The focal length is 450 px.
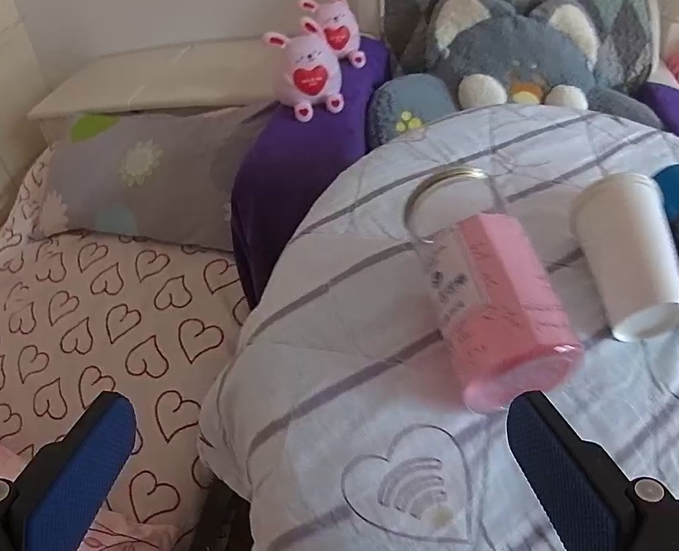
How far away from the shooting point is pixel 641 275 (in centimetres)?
22.0

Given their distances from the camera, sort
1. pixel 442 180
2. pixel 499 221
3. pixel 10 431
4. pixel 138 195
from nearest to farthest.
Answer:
pixel 499 221
pixel 442 180
pixel 10 431
pixel 138 195

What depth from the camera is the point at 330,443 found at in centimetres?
22.2

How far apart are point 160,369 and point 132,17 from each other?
1.232 metres

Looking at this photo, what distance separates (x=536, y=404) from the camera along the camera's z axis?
99mm

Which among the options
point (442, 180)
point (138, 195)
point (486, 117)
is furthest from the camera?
point (138, 195)

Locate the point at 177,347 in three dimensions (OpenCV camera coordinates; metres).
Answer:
(-0.289, 0.130, 0.765)

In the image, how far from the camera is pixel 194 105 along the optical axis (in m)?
1.037

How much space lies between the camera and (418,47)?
88.4cm

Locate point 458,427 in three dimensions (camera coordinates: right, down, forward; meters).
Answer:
(0.063, 0.080, 0.222)

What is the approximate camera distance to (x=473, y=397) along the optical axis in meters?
0.207

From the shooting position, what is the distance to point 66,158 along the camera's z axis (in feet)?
3.223

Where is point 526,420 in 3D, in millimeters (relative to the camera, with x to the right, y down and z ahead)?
(46, 36, 100)

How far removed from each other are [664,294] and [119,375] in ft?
2.640

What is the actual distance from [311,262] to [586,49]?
851 millimetres

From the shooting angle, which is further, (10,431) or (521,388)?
(10,431)

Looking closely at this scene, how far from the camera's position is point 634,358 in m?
0.237

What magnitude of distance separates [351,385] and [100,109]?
1.213 m

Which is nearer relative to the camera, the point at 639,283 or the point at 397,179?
the point at 639,283

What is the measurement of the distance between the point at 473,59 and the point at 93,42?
1.372 meters

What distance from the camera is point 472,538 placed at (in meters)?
0.183

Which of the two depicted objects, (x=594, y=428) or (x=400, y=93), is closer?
(x=594, y=428)

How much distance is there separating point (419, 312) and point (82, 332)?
781mm
